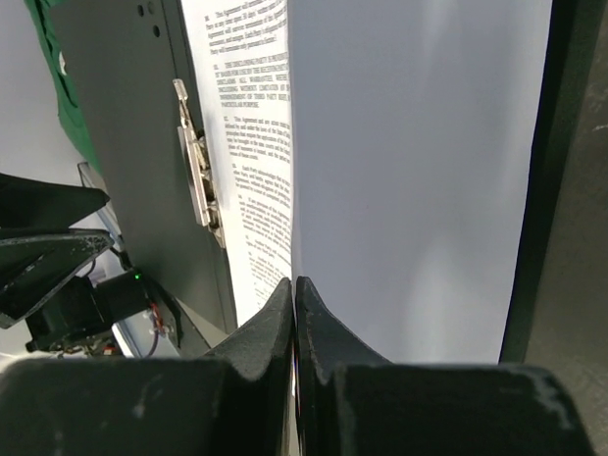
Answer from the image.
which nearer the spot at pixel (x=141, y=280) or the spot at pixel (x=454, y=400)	The spot at pixel (x=454, y=400).
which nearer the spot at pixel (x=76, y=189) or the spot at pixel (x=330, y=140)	The spot at pixel (x=330, y=140).
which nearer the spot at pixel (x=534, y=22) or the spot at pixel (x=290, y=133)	The spot at pixel (x=534, y=22).
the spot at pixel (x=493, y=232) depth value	13 centimeters.
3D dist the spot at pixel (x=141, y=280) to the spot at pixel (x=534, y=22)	54 centimeters.
